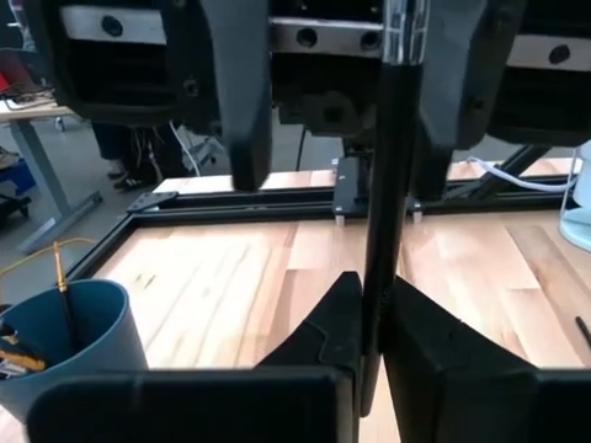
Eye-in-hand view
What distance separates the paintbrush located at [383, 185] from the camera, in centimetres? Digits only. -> 7.1
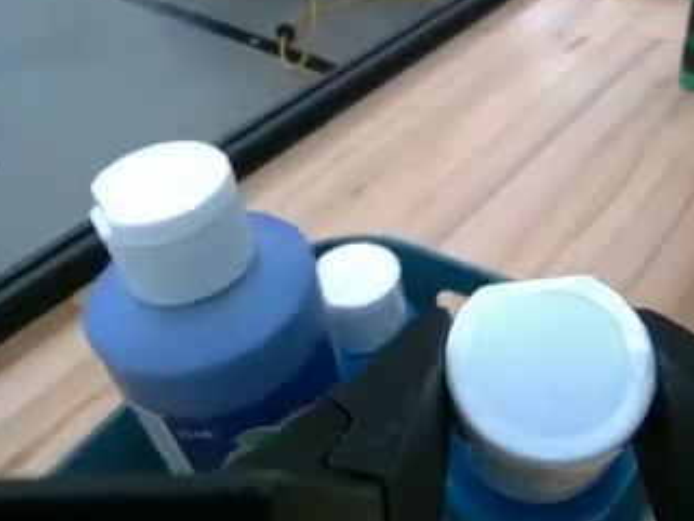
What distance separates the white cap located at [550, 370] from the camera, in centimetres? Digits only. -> 8.4
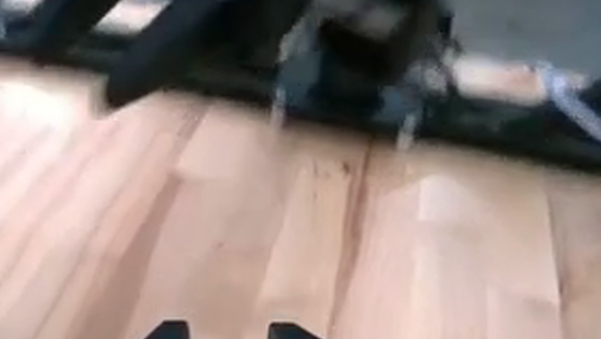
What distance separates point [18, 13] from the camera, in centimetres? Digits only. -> 67.9
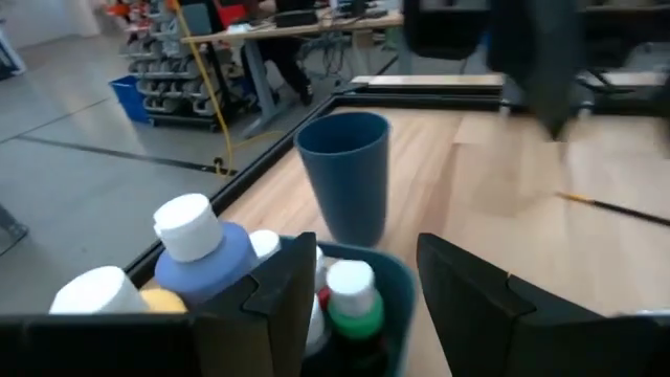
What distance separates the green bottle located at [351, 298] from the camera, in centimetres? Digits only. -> 18.9
